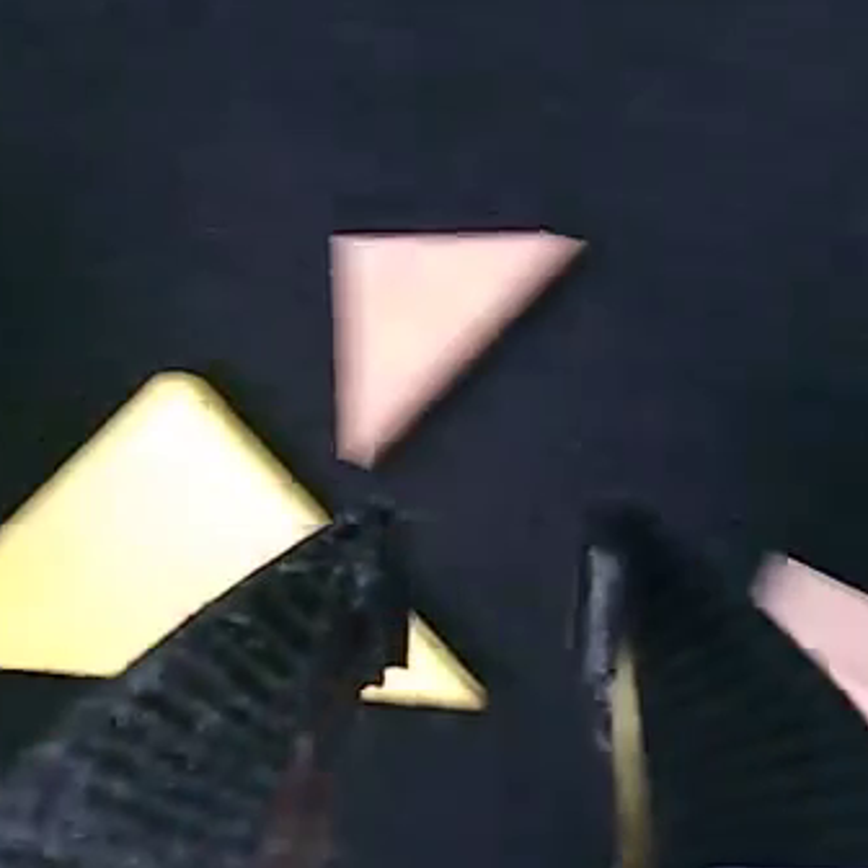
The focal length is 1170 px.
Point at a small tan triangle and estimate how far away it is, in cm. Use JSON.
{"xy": [422, 298], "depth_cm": 19.4}
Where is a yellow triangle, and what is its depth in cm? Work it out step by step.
Pixel: (174, 505)
Opposite edges: (5, 667), (253, 437)
Size in the image = √((253 - 5)² + (667 - 437)²) = 338 px
Real size ≈ 6.1 cm
Distance = focal length · real size / size in the image = 1170 · 6.1 / 338 = 21.1 cm
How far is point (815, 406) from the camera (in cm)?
18.9
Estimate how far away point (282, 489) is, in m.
0.20
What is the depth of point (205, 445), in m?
0.20
